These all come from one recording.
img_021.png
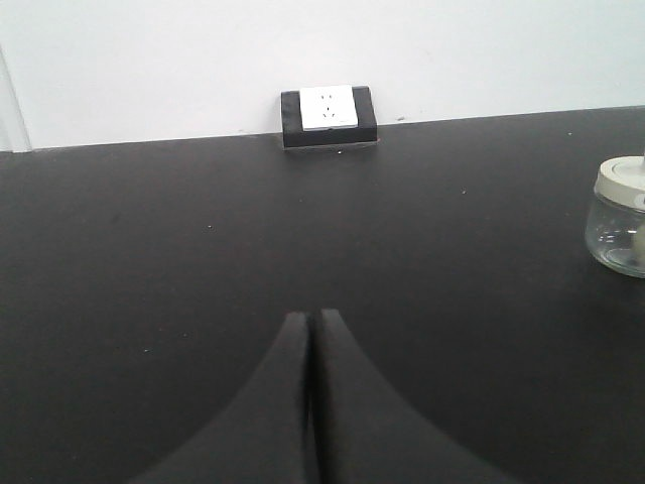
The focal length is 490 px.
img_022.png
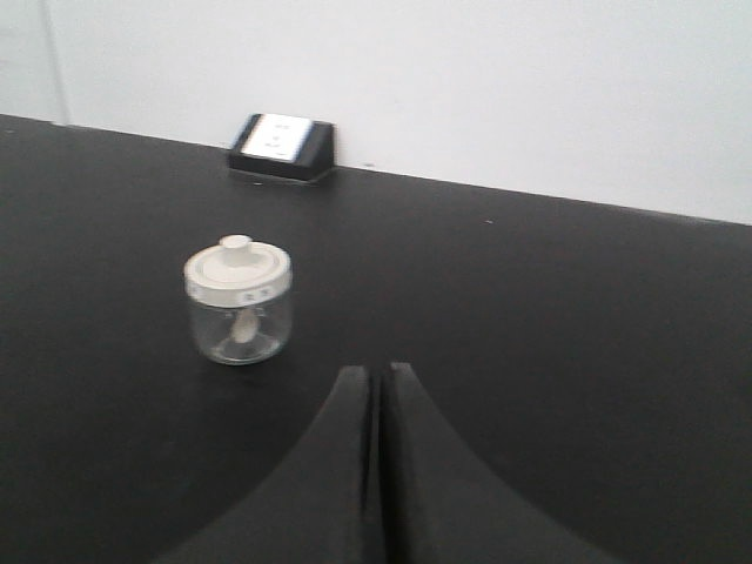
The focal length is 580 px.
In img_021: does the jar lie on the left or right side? right
